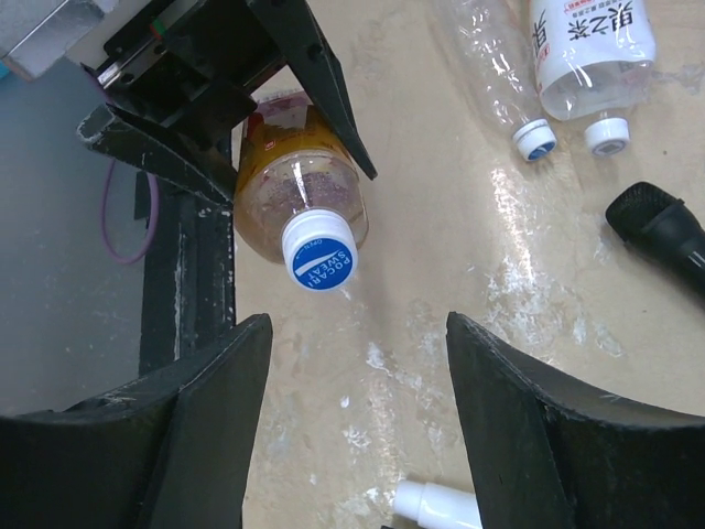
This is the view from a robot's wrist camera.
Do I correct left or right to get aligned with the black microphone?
right
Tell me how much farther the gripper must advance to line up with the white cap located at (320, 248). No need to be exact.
roughly 3 cm
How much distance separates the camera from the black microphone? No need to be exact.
roughly 31 cm
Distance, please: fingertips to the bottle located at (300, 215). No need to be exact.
roughly 6 cm
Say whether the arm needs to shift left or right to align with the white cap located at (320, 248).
left
